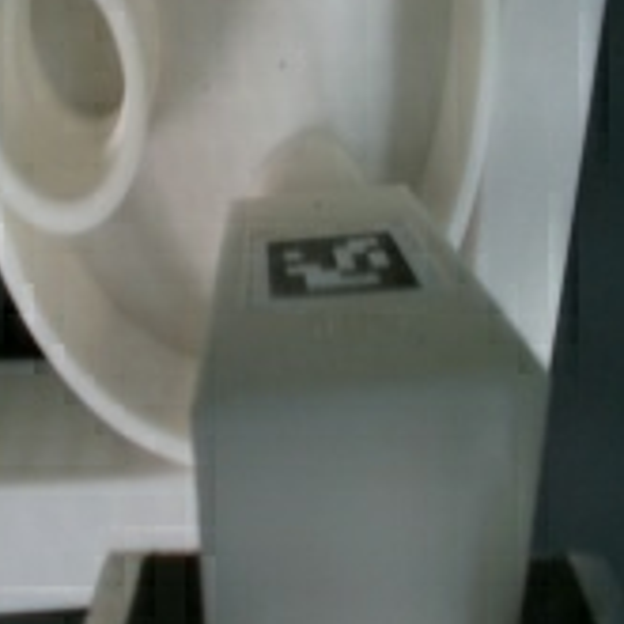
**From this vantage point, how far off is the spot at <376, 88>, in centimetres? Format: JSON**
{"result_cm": 13.7}

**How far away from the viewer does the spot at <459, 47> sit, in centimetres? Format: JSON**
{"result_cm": 12.9}

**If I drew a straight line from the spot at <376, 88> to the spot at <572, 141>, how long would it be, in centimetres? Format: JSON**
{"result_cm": 4.2}

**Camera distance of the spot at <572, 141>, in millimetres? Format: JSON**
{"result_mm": 123}

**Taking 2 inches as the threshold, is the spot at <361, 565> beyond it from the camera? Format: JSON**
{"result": true}

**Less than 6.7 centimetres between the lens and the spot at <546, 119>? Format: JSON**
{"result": false}

